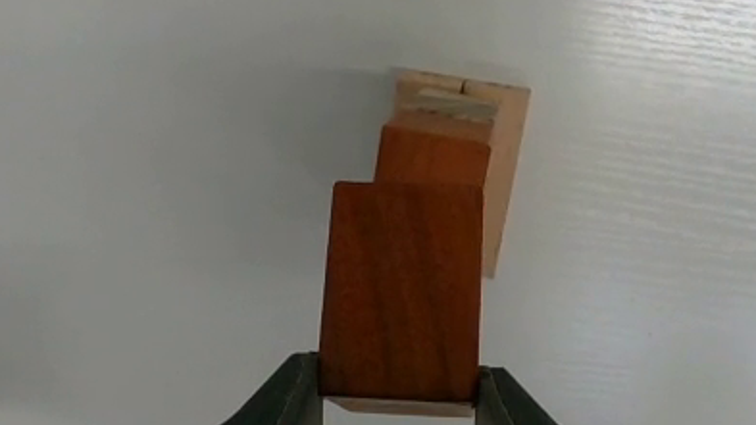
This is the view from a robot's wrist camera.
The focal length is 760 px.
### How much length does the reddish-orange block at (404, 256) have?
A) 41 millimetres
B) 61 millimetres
A

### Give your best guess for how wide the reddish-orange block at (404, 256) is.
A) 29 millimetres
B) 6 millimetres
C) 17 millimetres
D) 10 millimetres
A

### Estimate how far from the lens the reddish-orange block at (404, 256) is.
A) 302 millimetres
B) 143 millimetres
B

